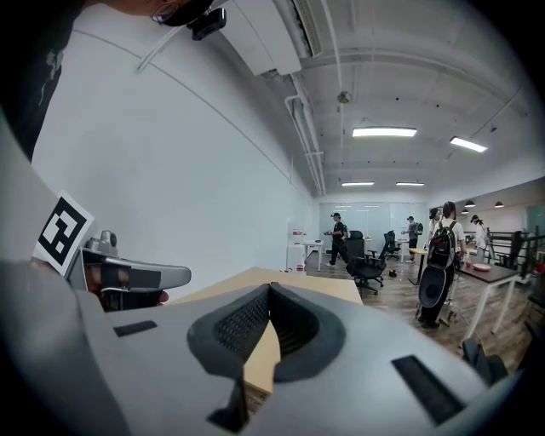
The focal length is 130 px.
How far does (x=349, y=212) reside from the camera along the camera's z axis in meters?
4.456

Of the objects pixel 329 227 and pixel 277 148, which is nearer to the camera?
pixel 277 148

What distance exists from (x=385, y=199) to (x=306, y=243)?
3660mm

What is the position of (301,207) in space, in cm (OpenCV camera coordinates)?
(75.4, -30.3, 332.7)

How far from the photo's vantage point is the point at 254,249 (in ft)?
4.380

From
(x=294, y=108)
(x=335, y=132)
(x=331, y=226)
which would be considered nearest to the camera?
(x=294, y=108)

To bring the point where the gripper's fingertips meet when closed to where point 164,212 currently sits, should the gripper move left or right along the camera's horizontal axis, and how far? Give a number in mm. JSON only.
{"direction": "left", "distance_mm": 542}

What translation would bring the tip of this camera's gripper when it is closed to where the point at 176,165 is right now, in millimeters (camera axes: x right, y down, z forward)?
(-518, -343, 466)

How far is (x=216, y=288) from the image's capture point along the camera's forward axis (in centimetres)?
79.1

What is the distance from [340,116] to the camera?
204.8cm

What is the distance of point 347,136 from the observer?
2.672 m

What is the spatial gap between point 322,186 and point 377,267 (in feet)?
9.749

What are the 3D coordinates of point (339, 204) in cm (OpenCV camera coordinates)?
(253.8, -54.0, 460.2)

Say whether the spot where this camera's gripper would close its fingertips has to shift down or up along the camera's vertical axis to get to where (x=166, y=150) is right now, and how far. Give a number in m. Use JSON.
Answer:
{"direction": "up", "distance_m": 0.409}

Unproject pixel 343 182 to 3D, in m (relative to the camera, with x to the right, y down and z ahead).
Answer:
(2.481, -1.278, 4.116)

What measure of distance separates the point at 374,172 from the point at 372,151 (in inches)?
48.01

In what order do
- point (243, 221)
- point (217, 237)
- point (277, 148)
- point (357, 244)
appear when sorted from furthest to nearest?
point (357, 244) → point (277, 148) → point (243, 221) → point (217, 237)

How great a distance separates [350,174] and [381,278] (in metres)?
3.778

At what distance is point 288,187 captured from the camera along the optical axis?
2.277 m

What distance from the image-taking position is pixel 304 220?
368.4 cm

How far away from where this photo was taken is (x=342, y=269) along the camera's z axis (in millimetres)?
3094

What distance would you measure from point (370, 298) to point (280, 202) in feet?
7.080

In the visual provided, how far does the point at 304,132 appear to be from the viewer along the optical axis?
1.731 m

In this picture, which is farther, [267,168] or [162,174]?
[267,168]

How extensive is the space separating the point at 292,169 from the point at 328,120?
140.6cm

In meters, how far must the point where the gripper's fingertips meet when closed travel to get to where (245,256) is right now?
1.162

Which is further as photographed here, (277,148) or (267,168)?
(277,148)
